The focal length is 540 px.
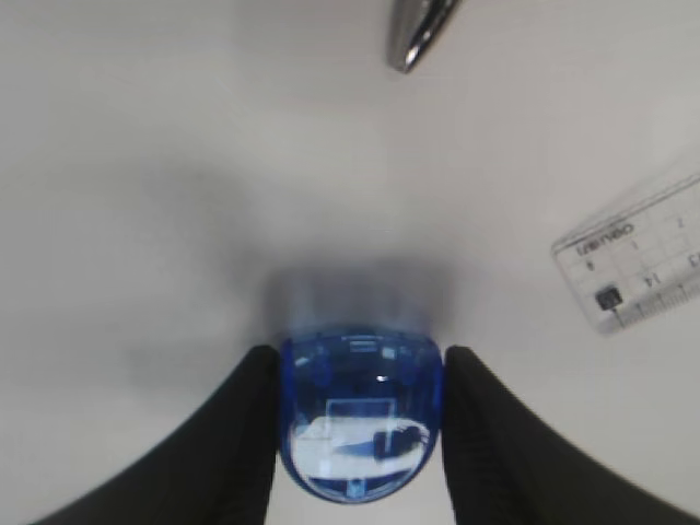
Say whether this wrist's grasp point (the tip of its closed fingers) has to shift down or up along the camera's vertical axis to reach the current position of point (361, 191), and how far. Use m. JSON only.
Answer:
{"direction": "up", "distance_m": 0.043}

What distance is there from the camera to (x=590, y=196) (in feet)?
0.39

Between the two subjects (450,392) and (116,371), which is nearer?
(450,392)

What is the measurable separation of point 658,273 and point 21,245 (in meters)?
0.14

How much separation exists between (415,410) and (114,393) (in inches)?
2.95

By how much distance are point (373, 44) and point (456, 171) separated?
3.1cm

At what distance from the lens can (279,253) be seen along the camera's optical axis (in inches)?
4.74

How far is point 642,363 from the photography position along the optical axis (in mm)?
140

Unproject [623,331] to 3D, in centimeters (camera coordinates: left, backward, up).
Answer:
(-6.8, -13.5, -2.2)

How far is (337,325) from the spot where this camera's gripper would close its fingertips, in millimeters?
16

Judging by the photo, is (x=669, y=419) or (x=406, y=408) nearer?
(x=406, y=408)

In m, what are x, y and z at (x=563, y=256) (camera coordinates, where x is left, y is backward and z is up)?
(-0.049, -0.125, -0.003)

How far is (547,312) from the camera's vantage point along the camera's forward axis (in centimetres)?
13.1

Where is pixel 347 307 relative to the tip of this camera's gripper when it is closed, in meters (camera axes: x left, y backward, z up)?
(0.003, -0.007, 0.017)

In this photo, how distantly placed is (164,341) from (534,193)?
0.300ft

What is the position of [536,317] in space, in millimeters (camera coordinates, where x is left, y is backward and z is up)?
(-45, -132, -18)

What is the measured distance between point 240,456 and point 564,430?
0.10 meters

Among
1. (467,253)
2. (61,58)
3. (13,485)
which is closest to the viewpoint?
(61,58)

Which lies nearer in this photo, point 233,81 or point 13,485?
point 233,81

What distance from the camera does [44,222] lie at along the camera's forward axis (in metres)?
0.11

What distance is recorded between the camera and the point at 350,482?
0.12 meters

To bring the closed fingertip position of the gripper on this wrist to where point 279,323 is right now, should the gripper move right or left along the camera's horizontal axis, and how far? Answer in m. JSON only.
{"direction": "left", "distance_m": 0.019}

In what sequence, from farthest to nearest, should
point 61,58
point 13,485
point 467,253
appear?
point 13,485 → point 467,253 → point 61,58

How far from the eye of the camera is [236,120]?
10.7 cm

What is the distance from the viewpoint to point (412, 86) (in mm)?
106

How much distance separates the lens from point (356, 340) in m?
0.11

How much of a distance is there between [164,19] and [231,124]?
22 mm
